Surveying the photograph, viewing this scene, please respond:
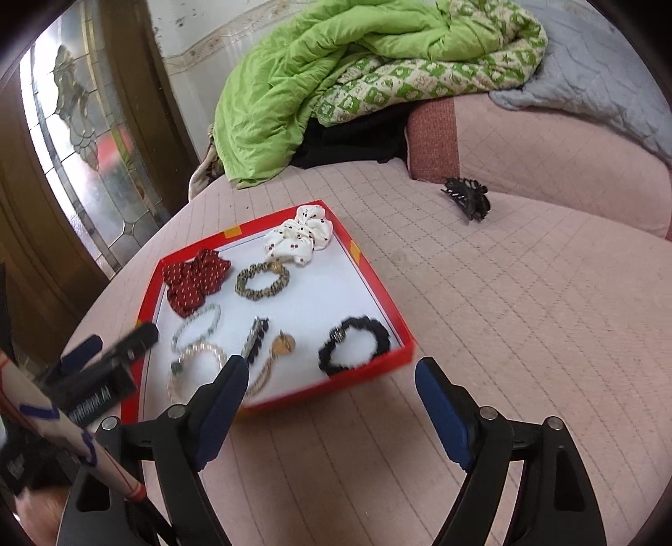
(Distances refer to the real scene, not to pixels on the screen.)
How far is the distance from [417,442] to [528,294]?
0.607 ft

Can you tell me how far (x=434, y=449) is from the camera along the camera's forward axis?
14.3 centimetres

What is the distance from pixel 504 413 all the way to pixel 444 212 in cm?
28.4

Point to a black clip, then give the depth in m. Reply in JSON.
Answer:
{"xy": [255, 338], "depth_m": 0.223}

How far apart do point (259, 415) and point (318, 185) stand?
39.0 centimetres

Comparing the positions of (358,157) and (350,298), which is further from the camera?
(358,157)

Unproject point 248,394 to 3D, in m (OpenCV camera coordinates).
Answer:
(-0.068, 0.085, 0.191)

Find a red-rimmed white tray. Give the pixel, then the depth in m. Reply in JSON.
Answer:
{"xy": [380, 290], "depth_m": 0.219}

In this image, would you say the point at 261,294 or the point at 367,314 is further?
the point at 261,294

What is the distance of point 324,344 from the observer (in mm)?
206

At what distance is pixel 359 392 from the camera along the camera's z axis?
0.186 meters

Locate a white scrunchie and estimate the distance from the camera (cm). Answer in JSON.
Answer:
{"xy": [300, 240], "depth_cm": 28.6}

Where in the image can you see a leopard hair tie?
(263, 280)

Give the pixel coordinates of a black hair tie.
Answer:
(355, 345)

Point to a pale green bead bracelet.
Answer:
(198, 326)

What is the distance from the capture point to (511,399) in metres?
0.150

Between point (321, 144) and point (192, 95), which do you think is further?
point (192, 95)

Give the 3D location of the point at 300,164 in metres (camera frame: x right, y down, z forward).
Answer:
(-0.066, -0.269, 0.506)

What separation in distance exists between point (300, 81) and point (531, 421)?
637 millimetres

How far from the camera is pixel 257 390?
0.193 metres

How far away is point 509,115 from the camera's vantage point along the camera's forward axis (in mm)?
303

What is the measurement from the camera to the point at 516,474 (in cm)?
10.9

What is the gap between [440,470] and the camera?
131mm
